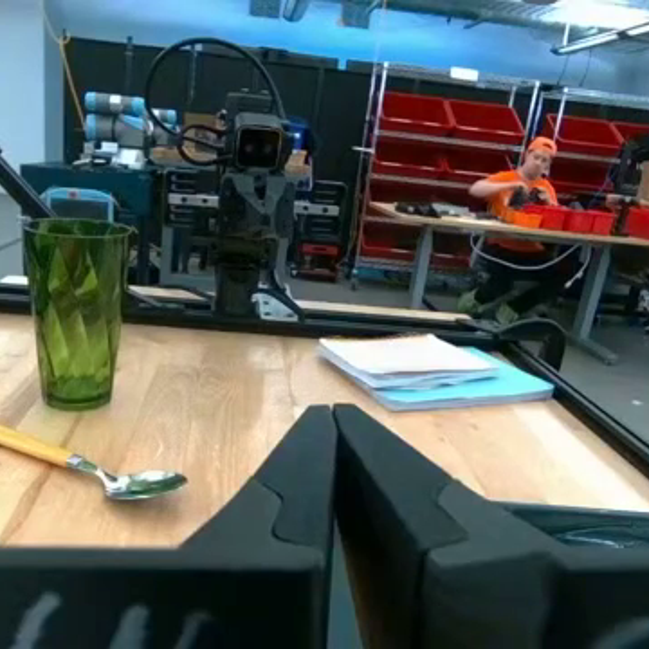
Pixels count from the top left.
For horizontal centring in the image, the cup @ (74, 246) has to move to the right.
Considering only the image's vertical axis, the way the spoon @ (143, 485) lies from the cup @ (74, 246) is down.
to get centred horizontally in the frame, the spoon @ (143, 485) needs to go right.
